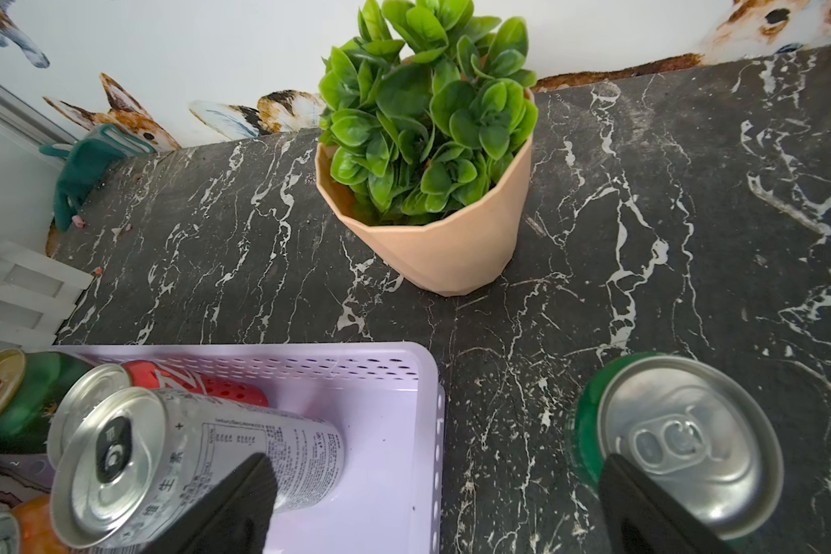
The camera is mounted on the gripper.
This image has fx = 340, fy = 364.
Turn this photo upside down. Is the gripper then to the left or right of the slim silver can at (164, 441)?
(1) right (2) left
(2) left
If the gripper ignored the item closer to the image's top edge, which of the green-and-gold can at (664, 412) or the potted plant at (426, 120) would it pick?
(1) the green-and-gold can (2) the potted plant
(1) the green-and-gold can
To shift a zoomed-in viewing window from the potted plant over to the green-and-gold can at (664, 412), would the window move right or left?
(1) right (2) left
(1) right
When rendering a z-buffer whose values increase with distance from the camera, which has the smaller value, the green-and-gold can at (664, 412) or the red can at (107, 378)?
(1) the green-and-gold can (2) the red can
(1) the green-and-gold can
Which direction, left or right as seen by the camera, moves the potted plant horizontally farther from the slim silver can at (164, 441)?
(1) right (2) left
(1) right
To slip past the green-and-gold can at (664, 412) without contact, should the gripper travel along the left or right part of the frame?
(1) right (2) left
(2) left
